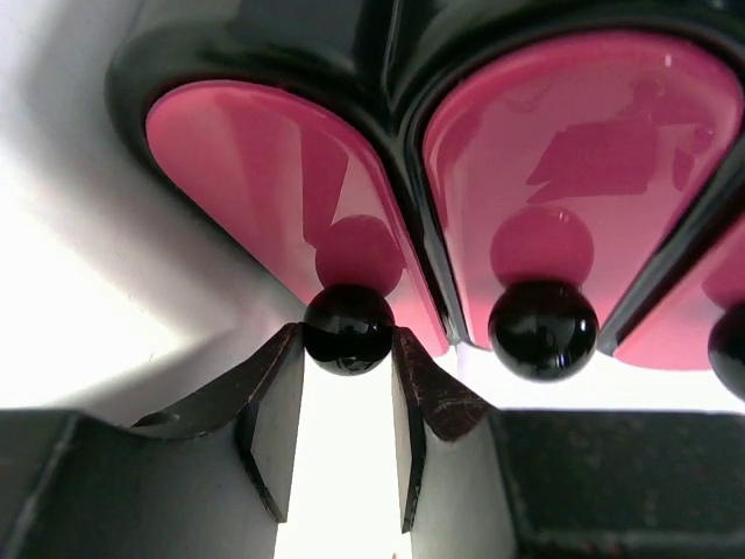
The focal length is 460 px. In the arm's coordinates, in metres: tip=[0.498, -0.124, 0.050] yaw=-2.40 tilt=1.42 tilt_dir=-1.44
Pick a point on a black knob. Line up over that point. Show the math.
Black knob: pixel (541, 320)
Going straight down, the gripper lands at: (347, 335)
Error right in the picture ≈ -0.017 m (as if seen from straight overhead; perspective puts the point's pixel right of the landing spot)
Error up in the picture ≈ 0.006 m
Picture right, in the arm's axes = (cos(yaw), sin(yaw)) = (cos(-2.40), sin(-2.40)) = (-0.737, -0.675)
Picture up, in the arm's axes = (-sin(yaw), cos(yaw)) = (0.675, -0.737)
Move = error right × picture right + error up × picture up = -0.017 × (-0.737, -0.675) + 0.006 × (0.675, -0.737) = (0.017, 0.007) m
Goal = tip + move = (0.498, -0.124) + (0.017, 0.007) = (0.515, -0.117) m
Length of the move = √(0.017² + 0.007²) = 0.018 m
Already lined up (within 0.02 m)? 0.018 < 0.02, so yes
